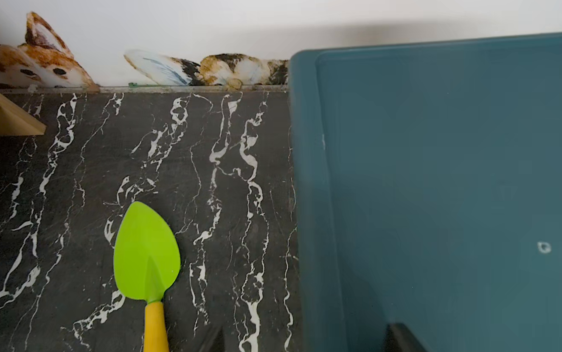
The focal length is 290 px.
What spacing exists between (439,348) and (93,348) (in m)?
0.347

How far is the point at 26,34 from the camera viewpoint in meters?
0.400

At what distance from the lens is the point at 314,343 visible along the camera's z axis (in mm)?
97

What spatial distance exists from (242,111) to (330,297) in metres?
0.337

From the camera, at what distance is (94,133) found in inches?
16.29

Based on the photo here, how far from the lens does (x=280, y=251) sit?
0.326 metres

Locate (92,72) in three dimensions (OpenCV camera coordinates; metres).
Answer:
(-0.277, -0.143, 0.451)

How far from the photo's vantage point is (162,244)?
33.5cm

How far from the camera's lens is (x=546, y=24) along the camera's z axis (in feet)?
1.091

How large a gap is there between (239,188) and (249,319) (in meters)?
0.140

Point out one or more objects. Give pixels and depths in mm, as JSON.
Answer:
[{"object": "green trowel", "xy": [148, 255], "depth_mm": 333}]

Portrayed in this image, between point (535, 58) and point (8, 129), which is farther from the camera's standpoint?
point (8, 129)

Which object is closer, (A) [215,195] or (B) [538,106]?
(B) [538,106]

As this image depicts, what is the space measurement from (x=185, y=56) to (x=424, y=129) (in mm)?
380

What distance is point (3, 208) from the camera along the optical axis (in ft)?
1.254

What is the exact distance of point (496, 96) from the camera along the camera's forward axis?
4.79 inches

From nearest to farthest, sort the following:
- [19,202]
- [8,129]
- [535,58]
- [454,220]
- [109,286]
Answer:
[454,220], [535,58], [109,286], [19,202], [8,129]

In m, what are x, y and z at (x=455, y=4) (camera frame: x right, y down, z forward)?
(0.209, -0.191, 0.324)
